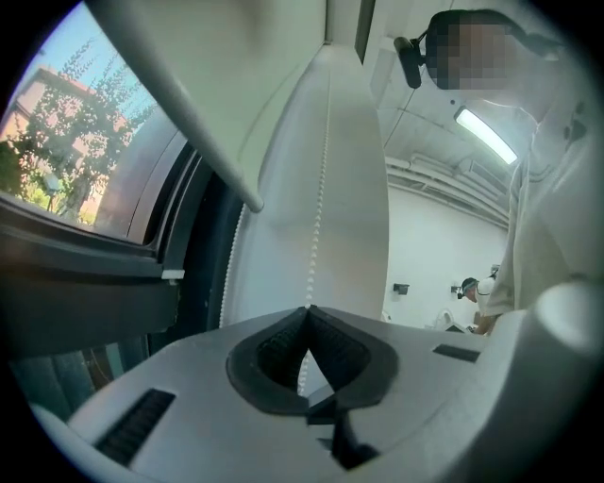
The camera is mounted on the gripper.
Q: Can you tell how far the spot at pixel (299, 263) is from the camera? I need it in inches.
A: ~7.7 inches
Q: i need the depth for the spot at pixel (333, 187)
I need it in inches.
A: ~8.5 inches
Q: How far apart are the spot at pixel (375, 284) and the spot at pixel (359, 323) in real space, point to point? I need it in inches.
A: ~4.9 inches
Q: So is the spot at pixel (335, 313) further from the camera than 8.3 inches, would you say? Answer yes or no.
A: no
Q: From the camera, how far is the spot at pixel (359, 323)? I need it in inches.
A: ~3.0 inches
Q: For the log: distance between the spot at pixel (299, 263) and the spot at pixel (184, 311)? I need it in inches.
A: ~6.9 inches
Q: please estimate depth for the spot at pixel (375, 284)
I need it in inches.
A: ~7.1 inches
